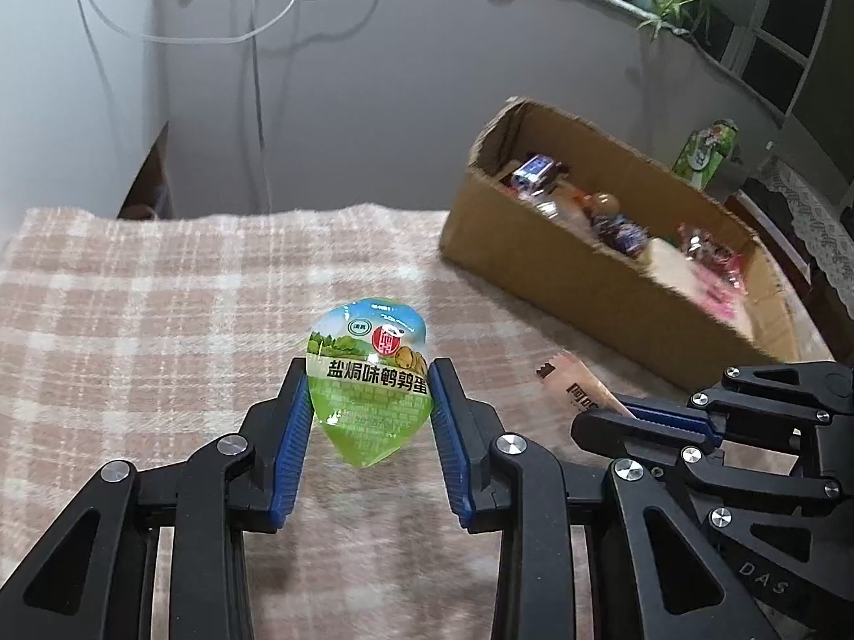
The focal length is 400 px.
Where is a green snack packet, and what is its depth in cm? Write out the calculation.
Position in the image: (366, 363)
Edges: (308, 388), (426, 377)
Span in the image = sqrt((426 - 308)^2 + (388 - 377)^2) = 119 px
Physical span: about 3.4 cm
Depth = focal length * physical span / span in the image = 400 * 3.4 / 119 = 11.4 cm
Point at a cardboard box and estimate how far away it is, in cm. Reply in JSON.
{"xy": [496, 235], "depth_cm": 19.8}
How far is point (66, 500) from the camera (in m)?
0.10
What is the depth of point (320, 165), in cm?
66.8
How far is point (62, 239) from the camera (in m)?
0.18
